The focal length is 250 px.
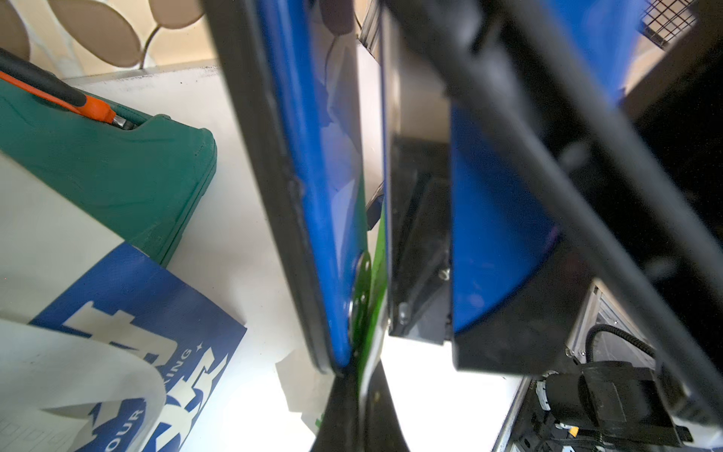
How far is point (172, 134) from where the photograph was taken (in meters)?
0.299

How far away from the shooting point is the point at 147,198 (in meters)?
0.259

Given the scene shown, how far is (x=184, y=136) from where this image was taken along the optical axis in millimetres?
303

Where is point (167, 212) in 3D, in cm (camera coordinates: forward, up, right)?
(26.3, 1.2, -20.2)

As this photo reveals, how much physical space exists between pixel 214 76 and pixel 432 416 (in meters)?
0.594

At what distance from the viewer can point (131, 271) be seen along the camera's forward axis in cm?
13.0

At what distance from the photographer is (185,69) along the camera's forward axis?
1.378ft

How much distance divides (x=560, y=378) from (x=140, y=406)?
495mm

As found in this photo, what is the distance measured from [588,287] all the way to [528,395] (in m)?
0.455

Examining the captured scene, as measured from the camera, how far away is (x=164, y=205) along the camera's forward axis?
0.263 meters

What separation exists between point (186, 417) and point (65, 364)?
13.2 centimetres

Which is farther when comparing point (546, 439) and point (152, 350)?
point (546, 439)

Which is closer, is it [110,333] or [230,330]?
[110,333]

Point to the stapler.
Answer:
(332, 176)

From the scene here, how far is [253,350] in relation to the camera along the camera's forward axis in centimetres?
28.6

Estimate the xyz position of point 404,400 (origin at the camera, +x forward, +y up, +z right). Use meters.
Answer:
(0.323, -0.210, 0.055)

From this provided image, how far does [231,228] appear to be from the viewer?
1.098ft

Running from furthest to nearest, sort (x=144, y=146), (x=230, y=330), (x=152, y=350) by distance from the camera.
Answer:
(x=144, y=146) → (x=230, y=330) → (x=152, y=350)
